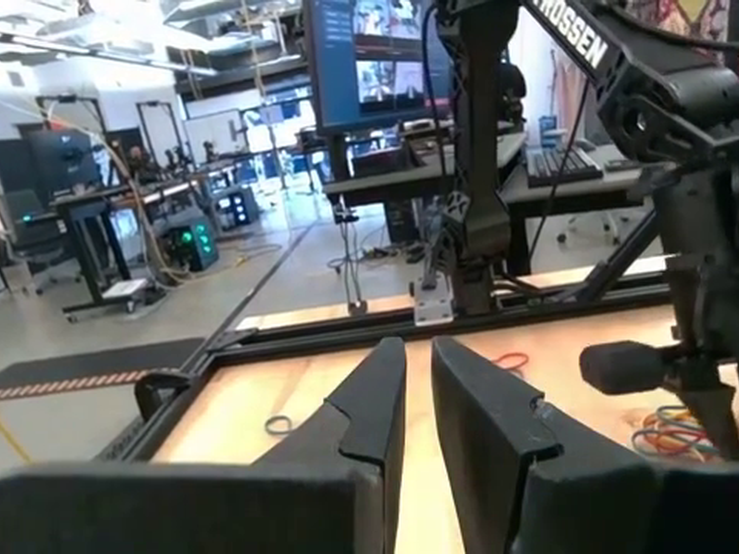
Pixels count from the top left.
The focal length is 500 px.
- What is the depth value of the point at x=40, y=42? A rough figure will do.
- It's 15 ft away.
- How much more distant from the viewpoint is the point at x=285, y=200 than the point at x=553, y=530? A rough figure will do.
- 17 ft more distance.
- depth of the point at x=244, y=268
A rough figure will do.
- The point at x=244, y=268 sits about 15 ft away.
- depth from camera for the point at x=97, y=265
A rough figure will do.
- Somewhere near 14 ft.
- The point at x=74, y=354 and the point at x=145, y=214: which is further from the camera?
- It's the point at x=145, y=214.
